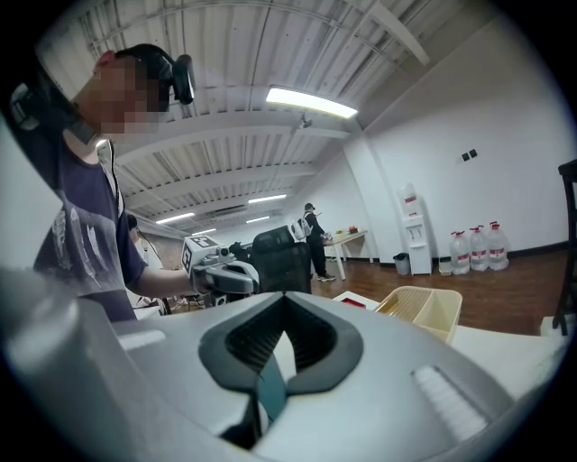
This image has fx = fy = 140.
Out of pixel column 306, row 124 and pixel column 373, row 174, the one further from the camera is pixel column 373, row 174.
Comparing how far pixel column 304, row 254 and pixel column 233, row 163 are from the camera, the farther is pixel column 233, row 163.
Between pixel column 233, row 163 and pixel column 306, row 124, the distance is 193 cm.
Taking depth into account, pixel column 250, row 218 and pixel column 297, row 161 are 257 cm apart.
